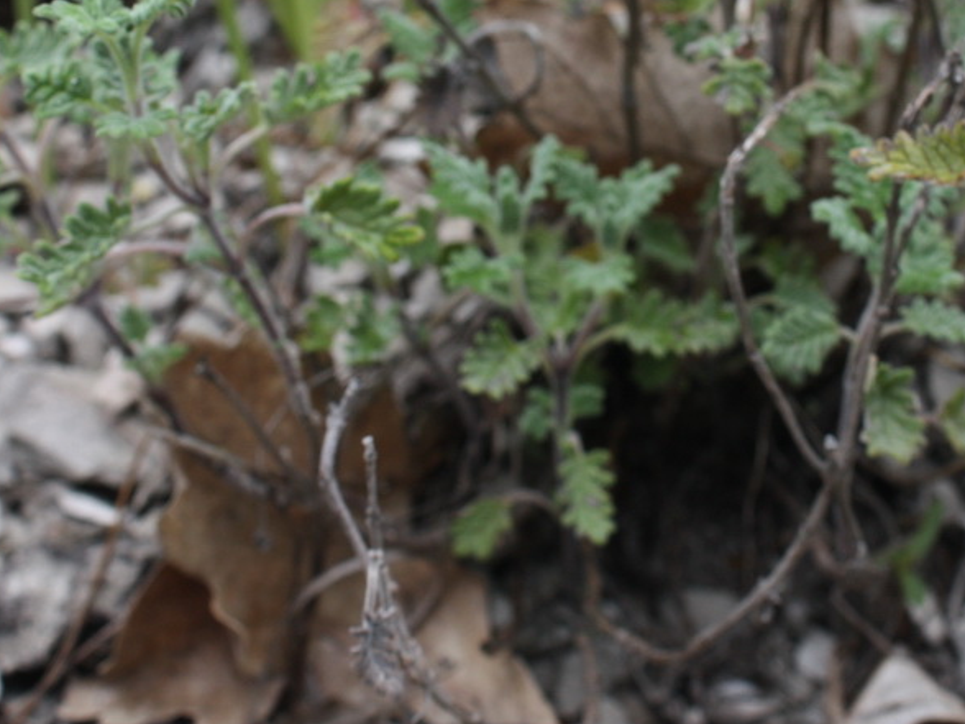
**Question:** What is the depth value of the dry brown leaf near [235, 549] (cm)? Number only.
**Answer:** 28.5

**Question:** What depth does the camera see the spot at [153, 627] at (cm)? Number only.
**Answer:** 28.5

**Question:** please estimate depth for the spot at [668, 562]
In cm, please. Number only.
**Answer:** 30.2

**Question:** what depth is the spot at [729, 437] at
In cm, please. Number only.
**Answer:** 30.7

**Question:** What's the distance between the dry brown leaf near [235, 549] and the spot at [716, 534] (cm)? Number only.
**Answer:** 6.7

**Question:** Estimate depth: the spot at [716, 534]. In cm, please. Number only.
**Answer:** 30.6

